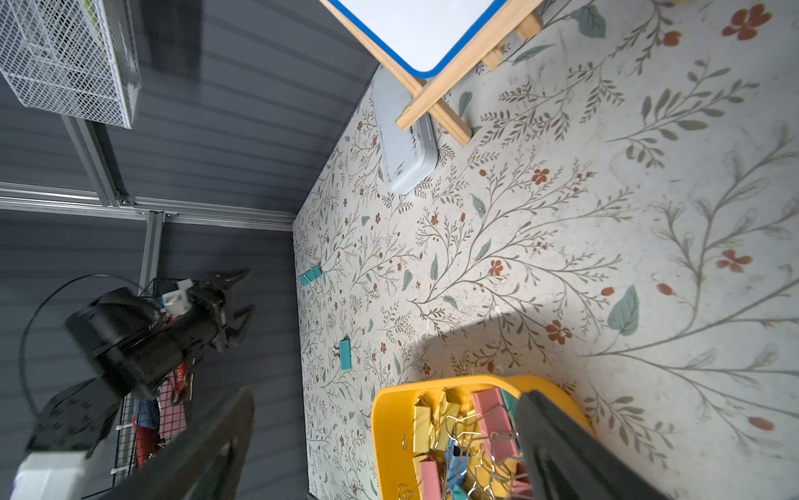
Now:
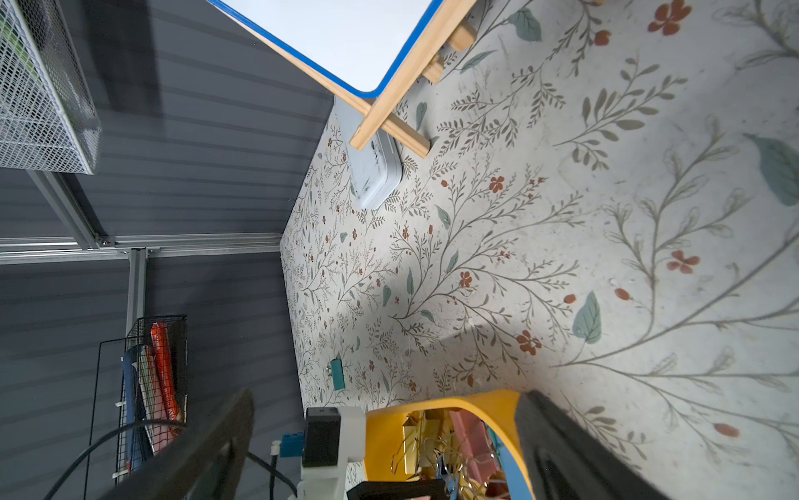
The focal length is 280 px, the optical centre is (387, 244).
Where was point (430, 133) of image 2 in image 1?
[473, 122]
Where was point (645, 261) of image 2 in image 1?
[693, 258]
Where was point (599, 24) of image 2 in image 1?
[670, 25]
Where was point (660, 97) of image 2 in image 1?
[728, 100]
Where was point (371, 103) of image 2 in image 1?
[423, 83]
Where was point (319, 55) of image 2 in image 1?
[385, 28]
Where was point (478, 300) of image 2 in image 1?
[508, 289]
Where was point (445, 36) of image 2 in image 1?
[517, 21]
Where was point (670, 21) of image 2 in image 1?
[747, 26]
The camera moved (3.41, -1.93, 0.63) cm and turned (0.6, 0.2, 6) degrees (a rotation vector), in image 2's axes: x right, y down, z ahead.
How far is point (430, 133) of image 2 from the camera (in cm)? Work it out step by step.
Match in image 1: (473, 122)
Lens distortion: small, but non-square pixels can throw off triangulation
Estimated depth ≈ 31.7 cm
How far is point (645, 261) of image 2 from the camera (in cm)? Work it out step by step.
Match in image 1: (693, 258)
Lens distortion: small
With the camera's turn undone = (693, 258) rotated by (-0.6, -0.2, -6) degrees = (691, 229)
Disparity in x = 691 - 645 = 46 px
Pixels from centre = 691 - 387 = 304 px
Depth = (focal length · move right - pixels from centre · move ahead) / disparity = (280 · 3.41 - 304 · 0.63) / 46 = (954.8 - 191.52) / 46 = 763.28 / 46 = 16.6 cm
